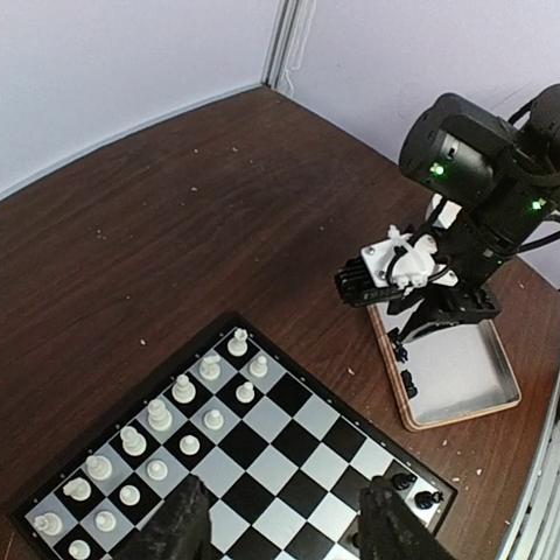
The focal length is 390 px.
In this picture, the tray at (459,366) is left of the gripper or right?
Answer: right
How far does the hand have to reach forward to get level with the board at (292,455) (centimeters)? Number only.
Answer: 16.3
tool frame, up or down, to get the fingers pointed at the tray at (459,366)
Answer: down
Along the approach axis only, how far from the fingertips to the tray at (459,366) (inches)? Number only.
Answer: 11.2
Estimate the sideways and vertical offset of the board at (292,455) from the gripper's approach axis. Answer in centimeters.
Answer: right by 0.6; down by 16.5
